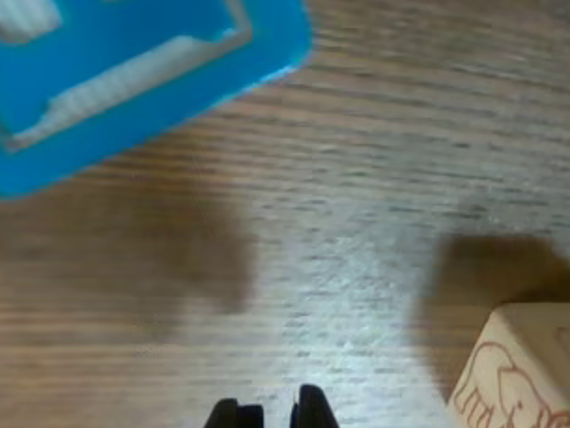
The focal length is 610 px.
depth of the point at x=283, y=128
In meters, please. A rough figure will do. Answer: Estimated at 0.09 m.
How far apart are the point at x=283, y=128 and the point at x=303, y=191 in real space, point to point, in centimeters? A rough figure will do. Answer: It comes to 1 cm.
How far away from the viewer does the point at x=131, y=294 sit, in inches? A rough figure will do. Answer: Looks like 4 in.
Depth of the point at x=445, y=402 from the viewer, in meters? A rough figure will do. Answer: 0.13 m.
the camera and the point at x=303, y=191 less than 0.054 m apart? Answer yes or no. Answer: No
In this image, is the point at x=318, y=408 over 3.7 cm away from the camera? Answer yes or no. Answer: Yes
